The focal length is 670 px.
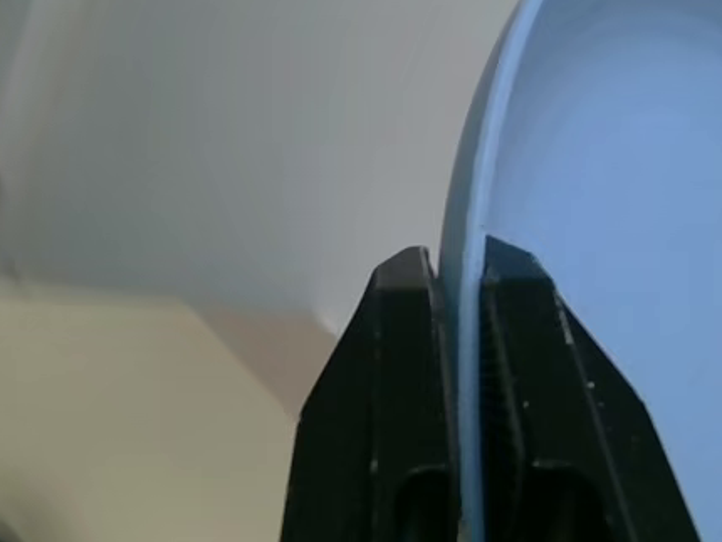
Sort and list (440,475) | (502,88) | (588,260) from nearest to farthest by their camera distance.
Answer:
(440,475) → (502,88) → (588,260)

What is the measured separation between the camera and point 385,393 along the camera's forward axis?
0.213ft

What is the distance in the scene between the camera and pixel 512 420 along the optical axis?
2.52 inches

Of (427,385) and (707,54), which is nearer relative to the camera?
(427,385)

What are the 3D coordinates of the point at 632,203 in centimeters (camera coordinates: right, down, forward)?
(5.5, -1.4, 13.2)

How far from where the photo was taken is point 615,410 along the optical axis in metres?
0.065

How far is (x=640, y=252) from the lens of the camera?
0.131m

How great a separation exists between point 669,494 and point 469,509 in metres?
0.021

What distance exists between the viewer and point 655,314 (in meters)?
0.131

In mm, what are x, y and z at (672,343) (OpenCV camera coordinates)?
(63, 15, 132)

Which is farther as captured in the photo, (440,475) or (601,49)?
(601,49)

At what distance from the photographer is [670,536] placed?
59 mm

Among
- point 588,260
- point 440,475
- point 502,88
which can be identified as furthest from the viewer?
point 588,260

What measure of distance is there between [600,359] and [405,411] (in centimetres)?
2.2

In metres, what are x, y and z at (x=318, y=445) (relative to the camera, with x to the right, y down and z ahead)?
(-0.004, 0.017, 0.064)

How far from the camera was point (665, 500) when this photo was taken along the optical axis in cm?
6.1

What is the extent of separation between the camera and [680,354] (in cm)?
13.3

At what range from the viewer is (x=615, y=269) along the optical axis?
5.02 inches

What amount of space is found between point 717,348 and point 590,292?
0.128 ft

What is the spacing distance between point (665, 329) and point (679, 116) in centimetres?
4.8

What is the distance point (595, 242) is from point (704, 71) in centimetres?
5.7

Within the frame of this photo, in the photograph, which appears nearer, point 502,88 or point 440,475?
point 440,475
